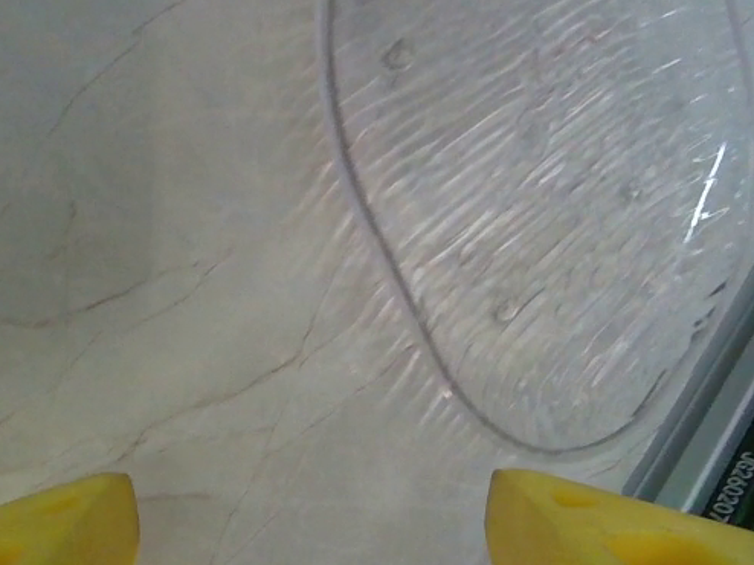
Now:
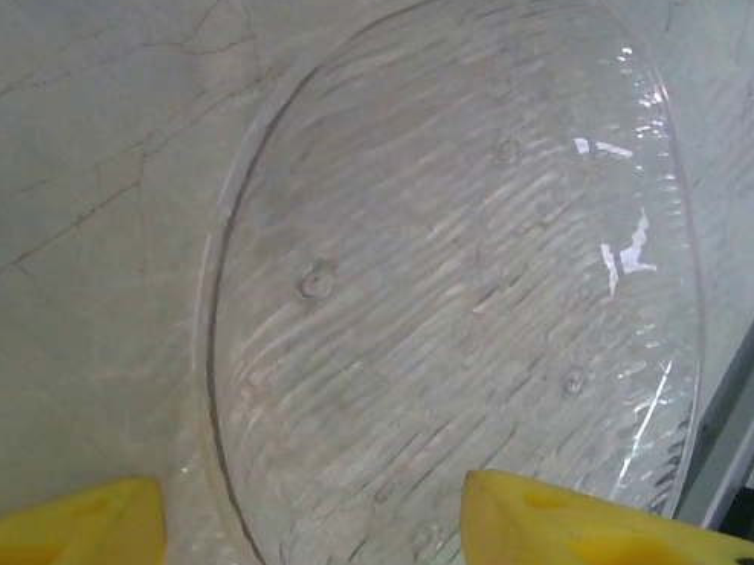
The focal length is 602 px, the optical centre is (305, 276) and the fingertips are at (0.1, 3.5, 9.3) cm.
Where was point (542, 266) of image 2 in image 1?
[596, 77]
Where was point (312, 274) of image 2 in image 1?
[394, 50]
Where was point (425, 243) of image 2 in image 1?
[488, 41]
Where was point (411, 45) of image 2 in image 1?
out of view
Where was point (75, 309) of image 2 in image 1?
[212, 54]
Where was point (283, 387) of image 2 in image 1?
[376, 147]
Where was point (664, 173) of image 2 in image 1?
[711, 3]
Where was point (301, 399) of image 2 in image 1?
[391, 161]
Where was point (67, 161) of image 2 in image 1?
out of view
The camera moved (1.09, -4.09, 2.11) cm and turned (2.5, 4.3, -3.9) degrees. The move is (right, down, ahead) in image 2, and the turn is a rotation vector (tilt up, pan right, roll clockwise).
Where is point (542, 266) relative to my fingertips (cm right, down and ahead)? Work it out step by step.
Match in image 1: (596, 77)
Lens distortion: small
With the camera's turn undone = (596, 77) rotated by (-2.5, -4.3, 3.9) degrees = (550, 129)
Parallax in y = 129 - 266 = -137 px
Pixels from centre = 129 - 276 = -147 px
Depth = (focal length * move down - pixels from centre * move ahead) / parallax = (602 * (-4.09) - (-147) * 2.11) / (-137) = (-2462.18 - (-310.17)) / (-137) = -2152.01 / (-137) = 15.7 cm
Right of the camera = (x - centre x) * depth / focal length = (542 - 305) * 15.7 / 602 = 6.2 cm
Down from the camera = (y - centre y) * depth / focal length = (266 - 276) * 15.7 / 602 = -0.3 cm
From the fingertips = (right, down, depth) - fingertips = (6.2, -0.3, 15.7) - (0.1, 3.5, 9.3) = (6.1, -3.8, 6.4) cm
Would the fingertips close on that exact spot? no
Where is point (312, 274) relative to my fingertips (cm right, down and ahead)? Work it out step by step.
Match in image 1: (394, 50)
Lens distortion: small
With the camera's turn undone = (394, 50) rotated by (-2.5, -4.3, 3.9) degrees = (361, 86)
Parallax in y = 86 - 274 = -188 px
Pixels from centre = 86 - 276 = -190 px
Depth = (focal length * move down - pixels from centre * move ahead) / parallax = (602 * (-4.09) - (-190) * 2.11) / (-188) = (-2462.18 - (-400.9)) / (-188) = -2061.28 / (-188) = 11.0 cm
Right of the camera = (x - centre x) * depth / focal length = (312 - 305) * 11.0 / 602 = 0.1 cm
Down from the camera = (y - centre y) * depth / focal length = (274 - 276) * 11.0 / 602 = 0.0 cm
From the fingertips = (right, down, depth) - fingertips = (0.1, 0.0, 11.0) - (0.1, 3.5, 9.3) = (0.0, -3.5, 1.7) cm
Would the fingertips close on that exact spot? no
